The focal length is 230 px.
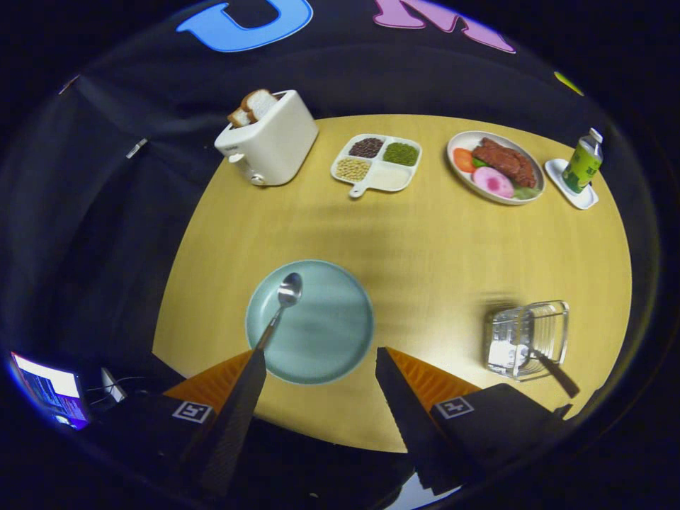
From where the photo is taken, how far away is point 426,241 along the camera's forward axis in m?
0.339

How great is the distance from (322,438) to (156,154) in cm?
99.3

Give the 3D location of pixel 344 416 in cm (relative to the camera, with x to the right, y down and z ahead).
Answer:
(1.2, 26.2, 25.3)

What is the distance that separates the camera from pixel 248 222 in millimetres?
455

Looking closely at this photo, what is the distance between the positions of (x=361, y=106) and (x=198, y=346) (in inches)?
29.18

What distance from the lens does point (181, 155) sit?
0.586 metres

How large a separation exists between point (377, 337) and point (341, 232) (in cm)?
19.9

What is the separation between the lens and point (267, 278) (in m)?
0.356

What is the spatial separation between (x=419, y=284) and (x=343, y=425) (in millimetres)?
262

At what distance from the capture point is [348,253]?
0.365 metres

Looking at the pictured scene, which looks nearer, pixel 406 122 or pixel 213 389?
pixel 213 389

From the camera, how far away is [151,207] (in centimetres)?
58.7

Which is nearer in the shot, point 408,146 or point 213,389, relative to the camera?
point 213,389

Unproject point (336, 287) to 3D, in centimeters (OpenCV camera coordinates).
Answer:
(-0.4, 5.4, 33.7)

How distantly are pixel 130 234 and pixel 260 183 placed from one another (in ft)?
1.783

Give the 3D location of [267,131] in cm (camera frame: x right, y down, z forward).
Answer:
(-12.1, -25.0, 33.7)

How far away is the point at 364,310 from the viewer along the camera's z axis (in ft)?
1.023

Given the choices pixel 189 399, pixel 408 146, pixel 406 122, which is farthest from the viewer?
pixel 406 122

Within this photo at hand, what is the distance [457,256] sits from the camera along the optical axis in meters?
0.314

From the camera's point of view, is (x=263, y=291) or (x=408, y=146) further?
(x=408, y=146)

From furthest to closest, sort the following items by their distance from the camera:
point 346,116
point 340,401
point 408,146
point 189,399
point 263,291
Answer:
point 346,116
point 408,146
point 263,291
point 340,401
point 189,399

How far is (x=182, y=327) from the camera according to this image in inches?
15.56

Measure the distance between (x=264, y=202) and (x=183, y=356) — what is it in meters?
0.425
